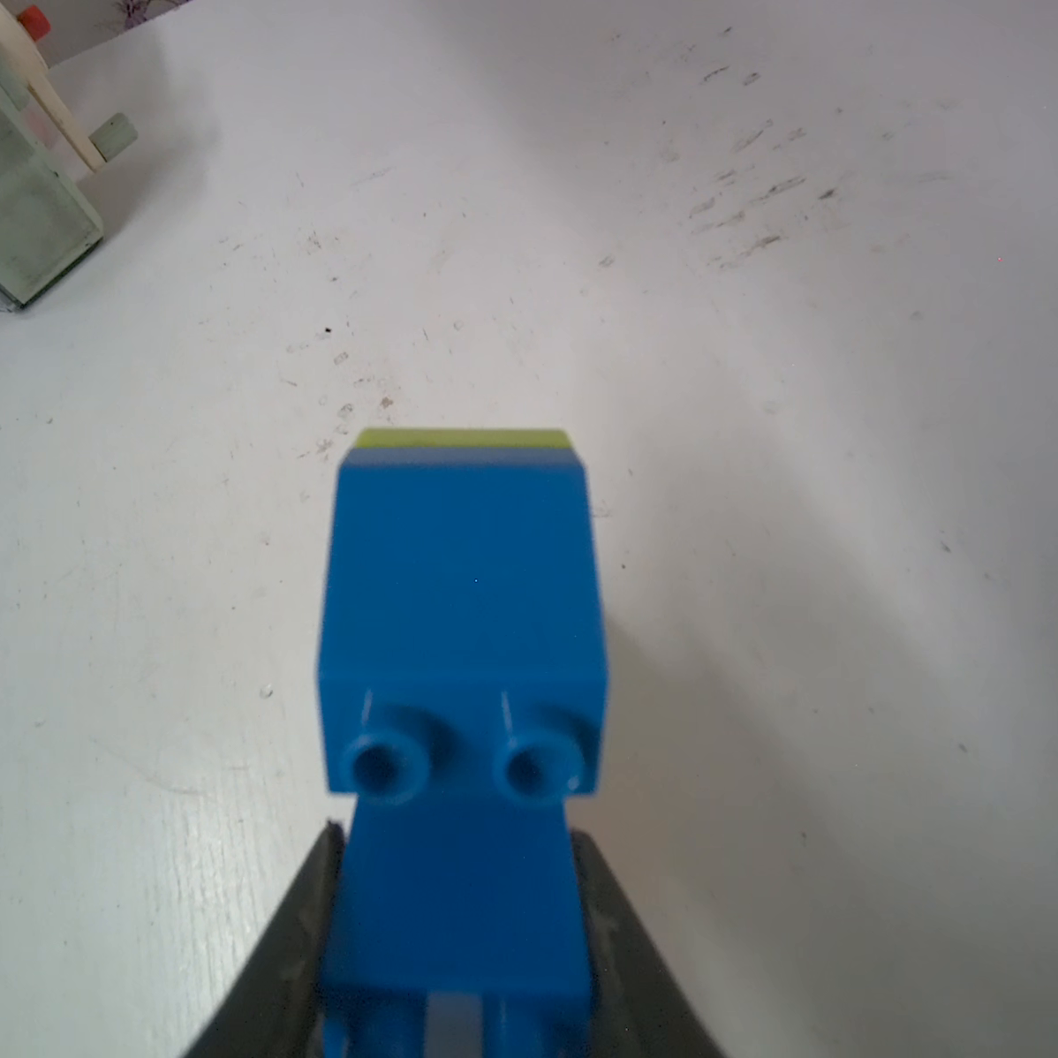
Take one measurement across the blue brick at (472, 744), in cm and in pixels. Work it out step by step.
True span ≈ 3.3 cm
Opposite edges: (322, 744), (600, 744)
Span in the image = 600 - 322 = 278 px
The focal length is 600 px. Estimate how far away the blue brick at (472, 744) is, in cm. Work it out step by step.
Distance = focal length × true span / span in the image = 600 × 3.3 / 278 = 7.1 cm
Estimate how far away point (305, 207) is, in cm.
25.4
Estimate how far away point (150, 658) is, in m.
0.189
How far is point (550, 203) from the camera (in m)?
0.228
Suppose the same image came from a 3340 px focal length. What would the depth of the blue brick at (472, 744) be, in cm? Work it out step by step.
Distance = focal length × true span / span in the image = 3340 × 3.3 / 278 = 39.6 cm
